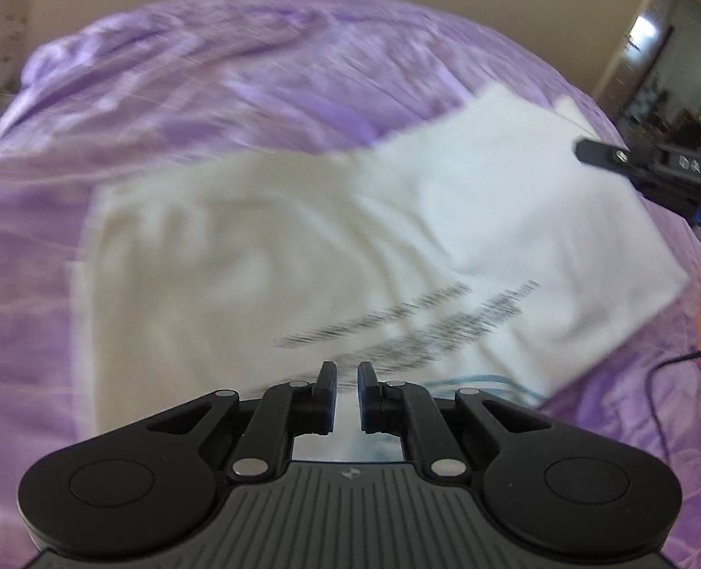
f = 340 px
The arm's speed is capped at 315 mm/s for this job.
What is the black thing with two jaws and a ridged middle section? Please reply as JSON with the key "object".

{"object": "robot gripper"}

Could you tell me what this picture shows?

A black two-fingered robot gripper is held over a pale piece of fabric with blurry dark print, lying on a rumpled purple cover.

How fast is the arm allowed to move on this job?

The arm may move at up to 315 mm/s.

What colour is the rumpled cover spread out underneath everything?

The cover is purple.

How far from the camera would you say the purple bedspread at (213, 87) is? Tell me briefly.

Around 37.6 cm.

